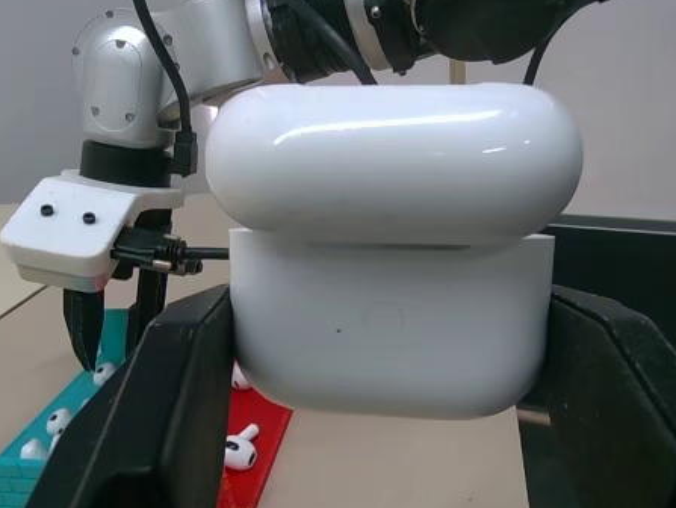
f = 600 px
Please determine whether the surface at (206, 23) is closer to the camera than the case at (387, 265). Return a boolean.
false
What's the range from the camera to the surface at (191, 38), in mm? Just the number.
298
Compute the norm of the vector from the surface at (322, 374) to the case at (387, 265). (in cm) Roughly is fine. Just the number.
2
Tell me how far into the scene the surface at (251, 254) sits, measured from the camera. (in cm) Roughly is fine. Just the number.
9
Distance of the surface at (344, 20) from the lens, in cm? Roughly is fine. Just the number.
29
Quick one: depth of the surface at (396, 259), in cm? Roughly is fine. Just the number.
9
